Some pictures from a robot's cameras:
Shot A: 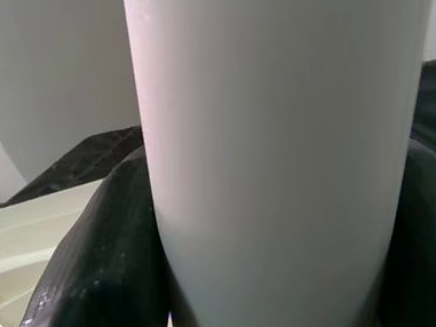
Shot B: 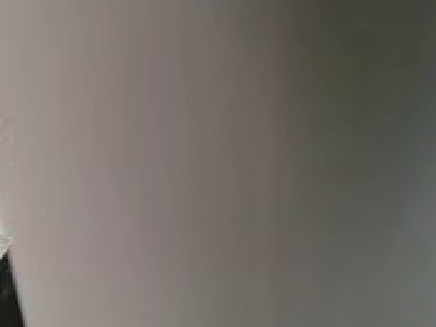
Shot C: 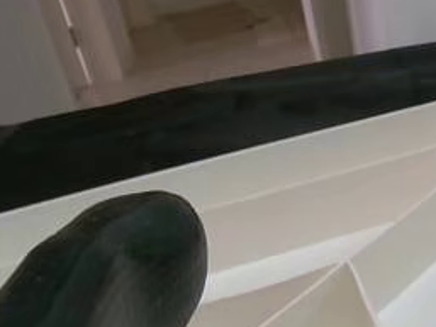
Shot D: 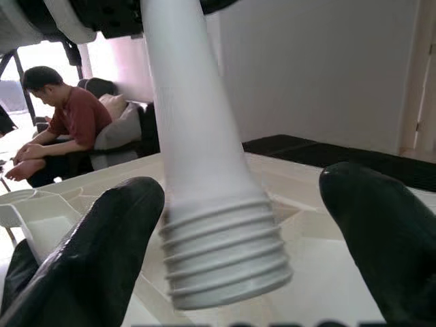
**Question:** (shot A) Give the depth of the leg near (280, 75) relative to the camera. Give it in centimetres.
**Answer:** 5.1 cm

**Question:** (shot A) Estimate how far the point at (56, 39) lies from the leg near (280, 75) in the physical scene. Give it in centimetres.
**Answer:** 83.5 cm

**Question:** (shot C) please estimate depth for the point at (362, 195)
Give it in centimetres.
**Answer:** 32.6 cm

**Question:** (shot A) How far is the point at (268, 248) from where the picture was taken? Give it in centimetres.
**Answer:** 5.9 cm

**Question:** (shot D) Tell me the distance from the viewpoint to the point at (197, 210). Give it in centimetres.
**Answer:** 8.8 cm

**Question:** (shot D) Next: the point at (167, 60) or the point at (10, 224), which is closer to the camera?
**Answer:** The point at (167, 60)

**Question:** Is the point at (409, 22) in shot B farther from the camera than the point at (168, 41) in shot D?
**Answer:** No

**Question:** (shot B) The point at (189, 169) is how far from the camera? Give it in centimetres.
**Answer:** 5.0 cm

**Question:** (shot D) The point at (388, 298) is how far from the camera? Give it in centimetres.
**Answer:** 6.8 cm

